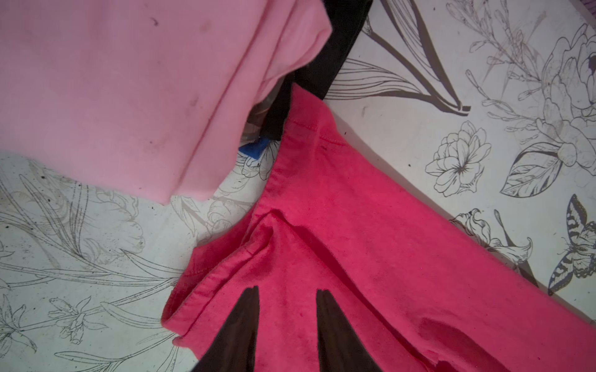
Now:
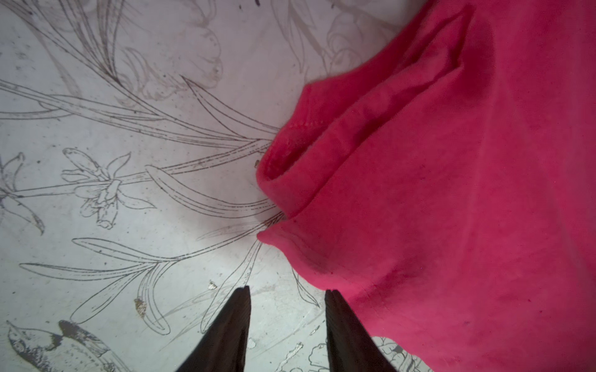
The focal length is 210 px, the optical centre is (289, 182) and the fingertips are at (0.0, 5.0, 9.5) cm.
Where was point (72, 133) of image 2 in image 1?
[54, 289]
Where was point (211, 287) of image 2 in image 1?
out of view
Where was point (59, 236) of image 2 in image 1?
[46, 352]
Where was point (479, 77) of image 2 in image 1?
[276, 254]
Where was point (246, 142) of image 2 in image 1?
[163, 280]
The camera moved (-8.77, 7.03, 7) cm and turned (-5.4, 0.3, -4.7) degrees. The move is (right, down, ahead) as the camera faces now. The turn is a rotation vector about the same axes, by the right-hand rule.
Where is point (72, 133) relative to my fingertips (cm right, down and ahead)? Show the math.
In image 1: (54, 289)
Lens distortion: small, but non-square pixels can throw off triangulation
Estimated depth ~ 9.9 cm
Right of the camera = (x - centre x) * depth / focal length = (72 - 289) * 9.9 / 210 = -10.2 cm
Down from the camera = (y - centre y) * depth / focal length = (133 - 182) * 9.9 / 210 = -2.3 cm
Offset = (right, down, depth) - fingertips = (-10.2, -2.3, 9.9) - (0.0, 5.0, 9.5) = (-10.2, -7.3, 0.4) cm
Would the fingertips close on that exact spot? no
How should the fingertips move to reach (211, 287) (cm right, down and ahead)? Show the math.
In image 1: out of view, so can't triangulate
Estimated depth ~ 12.0 cm
Right of the camera ~ -4.5 cm
Down from the camera ~ 5.7 cm
Offset = (right, down, depth) - fingertips = (-4.5, 5.7, 12.0) - (0.0, 5.0, 9.5) = (-4.5, 0.7, 2.5) cm
Would the fingertips close on that exact spot? no
